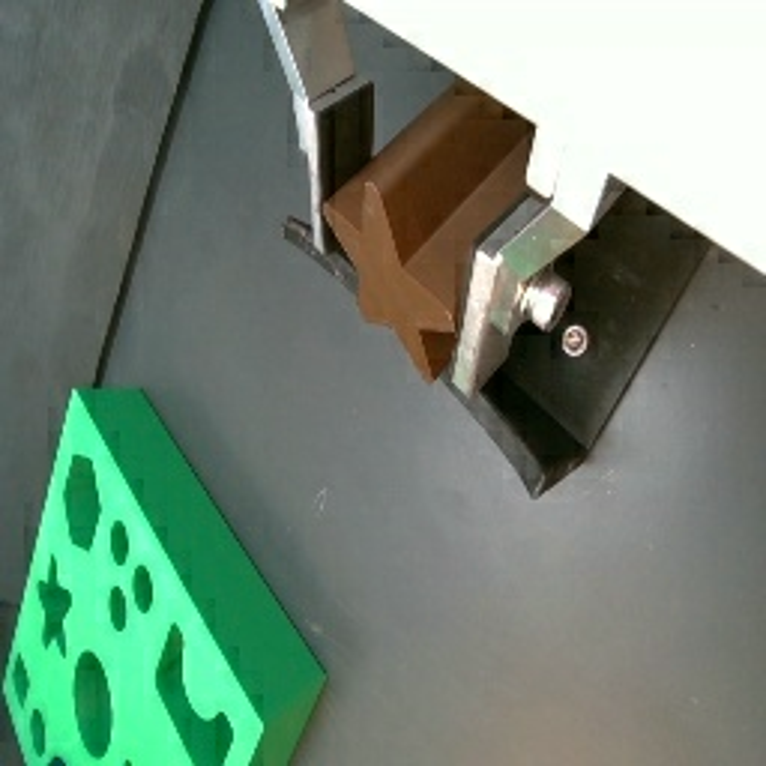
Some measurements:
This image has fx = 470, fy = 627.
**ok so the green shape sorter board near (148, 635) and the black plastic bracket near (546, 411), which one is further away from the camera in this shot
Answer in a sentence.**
Of the green shape sorter board near (148, 635) and the black plastic bracket near (546, 411), the one sitting further away is the green shape sorter board.

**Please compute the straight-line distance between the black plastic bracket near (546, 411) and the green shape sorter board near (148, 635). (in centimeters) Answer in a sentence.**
The distance from the black plastic bracket near (546, 411) to the green shape sorter board near (148, 635) is 24.5 cm.

